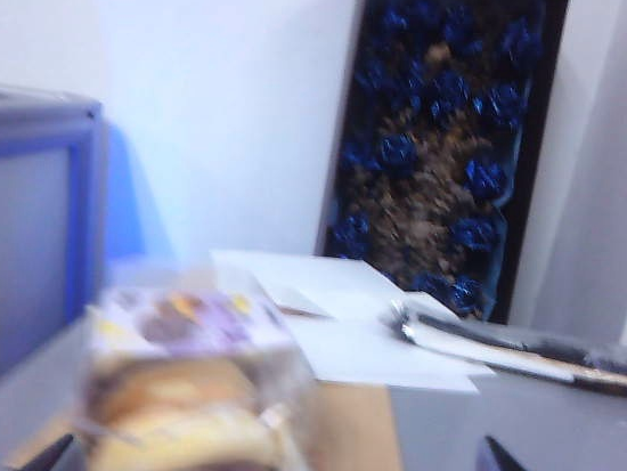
Measure the straight-line distance from the point at (406, 334) to the point at (466, 412). I need it in centimeters.
7.5 centimetres.
For the point at (238, 376) and the point at (406, 334), whose distance to the camera is larger?
The point at (406, 334).
How much extra depth does the point at (120, 97) have over the point at (352, 316)? I need it in centimeters.
32.0 centimetres.
which one is more distant the point at (121, 246) or the point at (466, 412)
The point at (121, 246).
what is distance of the point at (198, 64) to the camera
I need it in centimeters.
65.7 centimetres.
Between the point at (120, 97) and the point at (352, 316), how far is it? I need it in centimeters.
48.0 centimetres.
